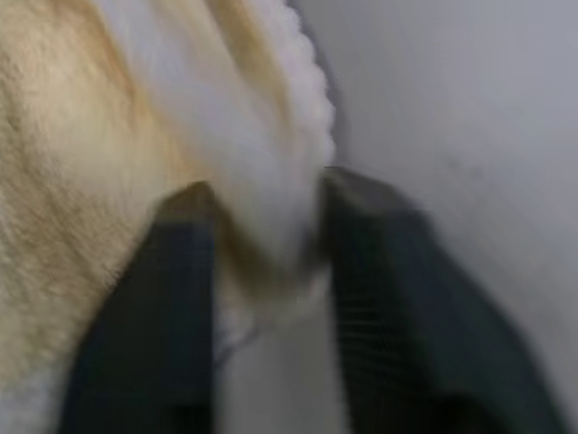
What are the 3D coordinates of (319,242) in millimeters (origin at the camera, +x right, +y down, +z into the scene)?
(4, 3, 96)

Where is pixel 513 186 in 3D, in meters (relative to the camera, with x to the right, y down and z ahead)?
(0.042, -0.006, 0.135)

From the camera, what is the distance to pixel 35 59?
100 millimetres

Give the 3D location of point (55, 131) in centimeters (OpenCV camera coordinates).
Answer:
(-3.5, -1.3, 9.8)

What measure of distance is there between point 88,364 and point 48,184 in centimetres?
3.8

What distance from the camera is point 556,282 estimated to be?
0.424 ft

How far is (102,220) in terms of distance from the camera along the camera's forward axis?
0.314ft

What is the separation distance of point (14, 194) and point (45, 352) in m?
0.023

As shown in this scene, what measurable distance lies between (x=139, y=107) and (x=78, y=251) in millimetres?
25

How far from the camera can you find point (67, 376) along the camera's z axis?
0.214ft

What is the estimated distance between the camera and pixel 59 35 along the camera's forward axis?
0.102 metres

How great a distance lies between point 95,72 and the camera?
4.01 inches

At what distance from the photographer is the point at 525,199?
134mm

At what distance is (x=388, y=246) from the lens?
0.248ft

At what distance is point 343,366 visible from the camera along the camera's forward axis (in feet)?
0.278
